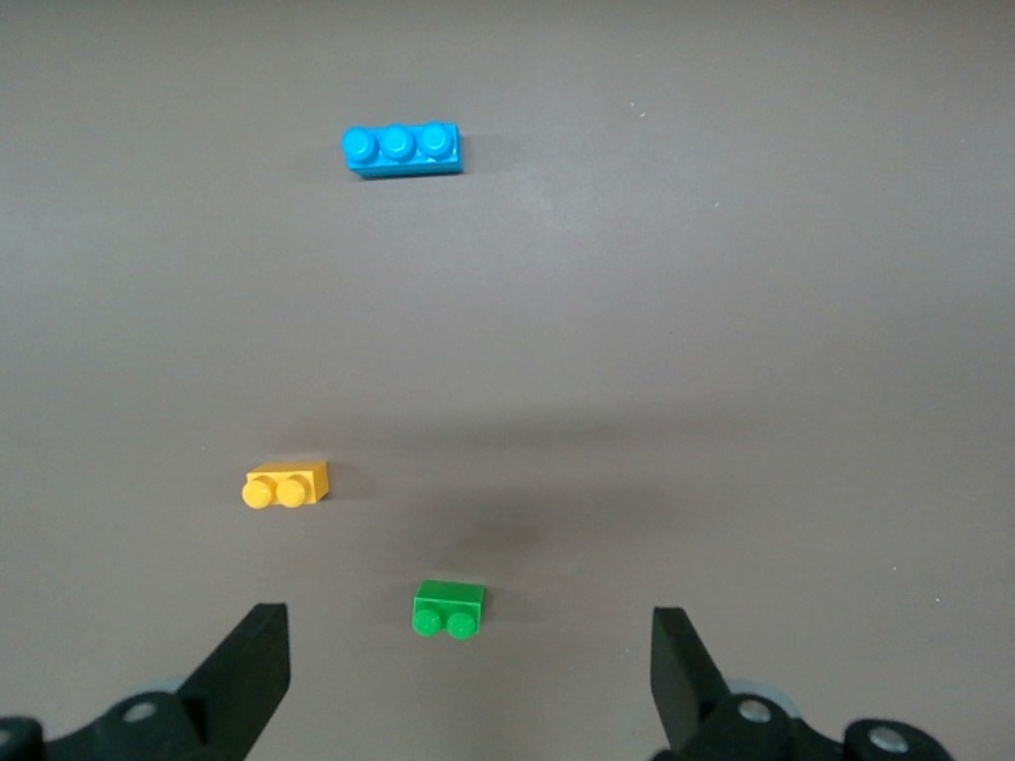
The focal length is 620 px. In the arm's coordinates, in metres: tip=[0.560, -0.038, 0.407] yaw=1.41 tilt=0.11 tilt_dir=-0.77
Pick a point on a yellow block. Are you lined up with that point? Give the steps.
Yellow block: at (287, 485)
Spot straight below the gripper: (528, 376)
Gap right in the picture ≈ -0.214 m
Gap up in the picture ≈ -0.087 m
Picture right, in the arm's axes = (cos(yaw), sin(yaw)) = (cos(1.41), sin(1.41)) = (0.160, 0.987)
Picture up, in the arm's axes = (-sin(yaw), cos(yaw)) = (-0.987, 0.160)
Move = gap right × picture right + gap up × picture up = -0.214 × (0.160, 0.987) + (-0.087) × (-0.987, 0.160) = (0.052, -0.225) m
Target = tip + move = (0.560, -0.038) + (0.052, -0.225) = (0.612, -0.263) m
Length of the move = √(0.052² + (-0.225)²) = 0.231 m
Lined up (within 0.02 m)? 0.231 ≥ 0.02, so no
